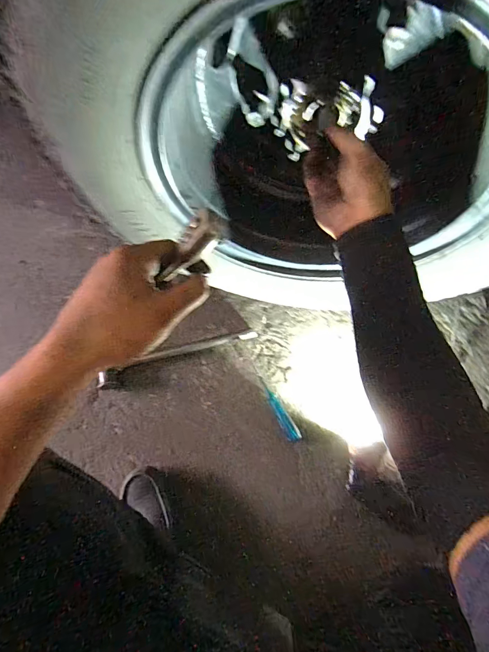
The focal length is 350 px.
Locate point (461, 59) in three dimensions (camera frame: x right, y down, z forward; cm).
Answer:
(24.6, -30.3, 39.7)

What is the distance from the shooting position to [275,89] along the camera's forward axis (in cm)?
49.7

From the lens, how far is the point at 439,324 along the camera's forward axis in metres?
0.809

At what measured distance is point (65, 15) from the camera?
269mm

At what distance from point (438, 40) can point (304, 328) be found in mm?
539

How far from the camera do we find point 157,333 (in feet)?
0.943

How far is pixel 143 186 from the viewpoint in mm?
451

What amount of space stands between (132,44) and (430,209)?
1.345 feet

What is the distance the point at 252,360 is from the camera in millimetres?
782

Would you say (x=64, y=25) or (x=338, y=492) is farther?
(x=338, y=492)

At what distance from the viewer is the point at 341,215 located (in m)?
0.387

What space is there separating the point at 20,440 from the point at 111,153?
316mm

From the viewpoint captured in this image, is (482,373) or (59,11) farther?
(482,373)

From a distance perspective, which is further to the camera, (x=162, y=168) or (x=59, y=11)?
(x=162, y=168)

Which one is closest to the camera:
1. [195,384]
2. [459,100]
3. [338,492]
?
[459,100]

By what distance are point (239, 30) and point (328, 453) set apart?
71.7cm

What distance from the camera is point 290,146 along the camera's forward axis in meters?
0.501

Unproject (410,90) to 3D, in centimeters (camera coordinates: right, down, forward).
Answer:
(21.6, -30.7, 45.5)

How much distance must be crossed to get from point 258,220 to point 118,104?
0.307 metres

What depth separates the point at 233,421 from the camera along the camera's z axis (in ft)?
2.517

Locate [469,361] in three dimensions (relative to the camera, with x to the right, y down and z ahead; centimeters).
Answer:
(50.4, 7.8, 78.1)

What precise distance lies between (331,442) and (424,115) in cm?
57.8

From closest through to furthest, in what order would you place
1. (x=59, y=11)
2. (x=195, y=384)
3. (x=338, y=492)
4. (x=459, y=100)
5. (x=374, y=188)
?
1. (x=59, y=11)
2. (x=374, y=188)
3. (x=459, y=100)
4. (x=338, y=492)
5. (x=195, y=384)
